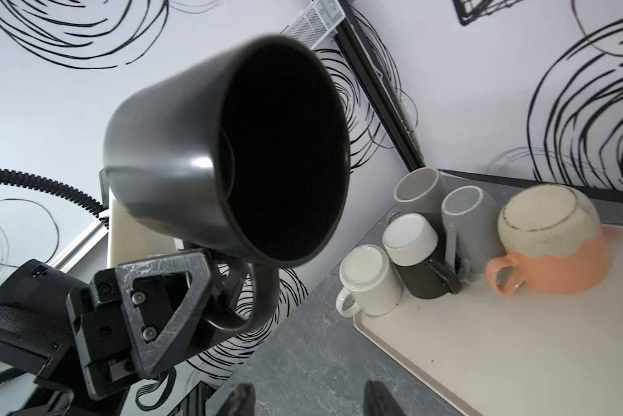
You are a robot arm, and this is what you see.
How far left or right of the fingertips is the orange mug at (551, 235), in centimetres? A rough figure will do.
right 25 cm

what's the forward distance to the black-and-white mug at (415, 247) from the fingertips along the gripper's axis
Give it in centimetres. A rough figure will do.
28 cm

Tell me the gap between the fingertips and the plain white mug at (370, 279). Give it in centimetres. A rough figure will do.
35 cm

How far left or right of the fingertips is the black-and-white mug at (415, 247), in centimetres? A rough figure will do.
right 15 cm

Work out how far the gripper fingertips are from the grey mug at (469, 210). Give it in centimetres. A rough figure will do.
35 cm

Left or right: where is the beige tray at (587, 377) relative to the jaws?
right

